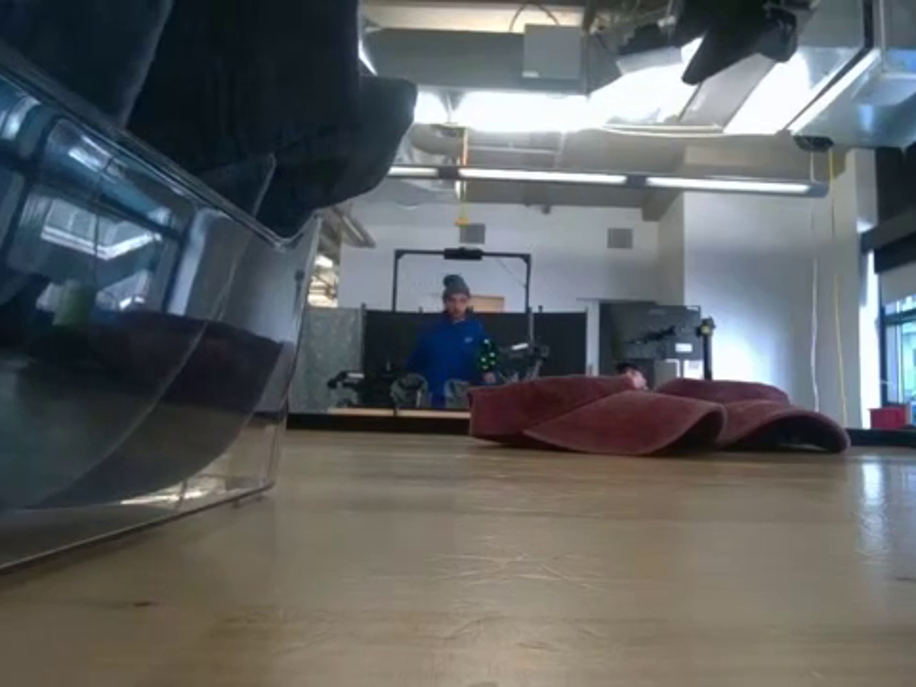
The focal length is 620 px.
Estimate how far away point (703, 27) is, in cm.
41.6
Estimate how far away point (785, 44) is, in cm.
48.0
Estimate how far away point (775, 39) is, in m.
0.465
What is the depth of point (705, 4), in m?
0.410
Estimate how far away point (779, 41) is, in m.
0.470
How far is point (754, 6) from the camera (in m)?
0.463
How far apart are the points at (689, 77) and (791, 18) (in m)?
0.097
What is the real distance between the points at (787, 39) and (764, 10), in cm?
3.2
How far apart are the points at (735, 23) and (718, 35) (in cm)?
1.4
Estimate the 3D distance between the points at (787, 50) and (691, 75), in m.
0.092
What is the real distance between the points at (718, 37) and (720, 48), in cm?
1.1
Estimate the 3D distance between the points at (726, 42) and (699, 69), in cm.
2.7
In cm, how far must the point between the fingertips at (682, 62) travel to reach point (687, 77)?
2.1
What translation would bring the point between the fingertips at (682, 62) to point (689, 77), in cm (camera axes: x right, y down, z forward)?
1.0, 0.3, 1.8
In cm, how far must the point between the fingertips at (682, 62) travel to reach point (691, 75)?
2.1
